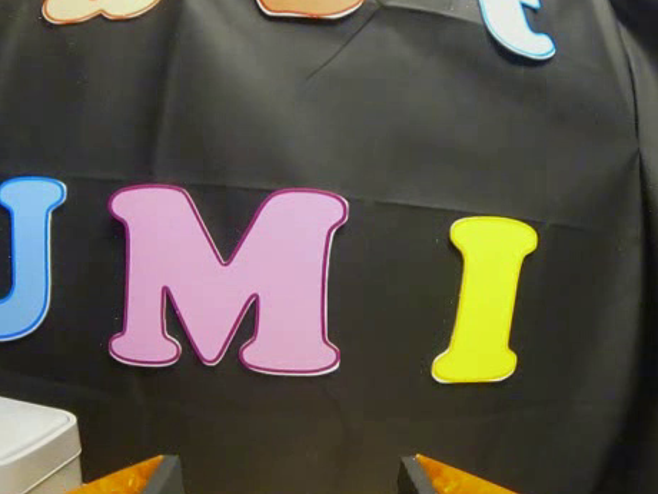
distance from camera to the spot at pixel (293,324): 0.677 m
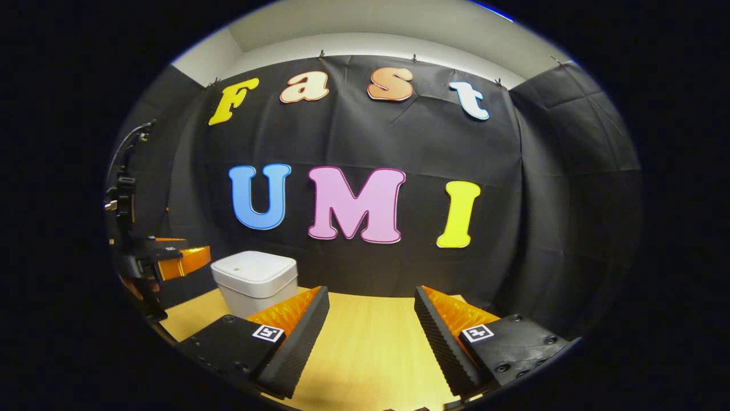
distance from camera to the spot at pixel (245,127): 0.599 m
